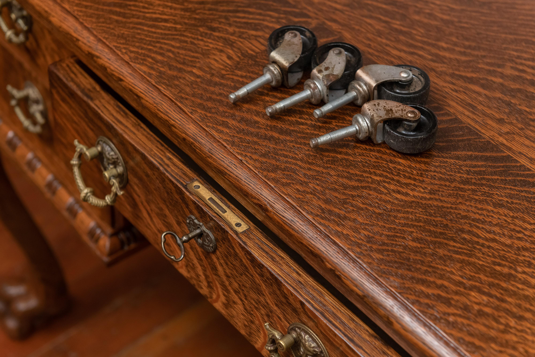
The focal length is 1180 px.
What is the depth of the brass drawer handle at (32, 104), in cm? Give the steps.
Opposite edges: (25, 81), (38, 133)
Physical size ≈ 5.2 cm
Size in the image = sqrt((38 - 25)^2 + (133 - 81)^2) = 54 px
Depth = focal length * physical size / size in the image = 1180 * 5.2 / 54 = 113.6 cm
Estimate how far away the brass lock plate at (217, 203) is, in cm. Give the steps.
Opposite edges: (191, 182), (244, 230)
Physical size ≈ 5.7 cm
Size in the image = sqrt((244 - 191)^2 + (230 - 182)^2) = 72 px
Depth = focal length * physical size / size in the image = 1180 * 5.7 / 72 = 93.4 cm
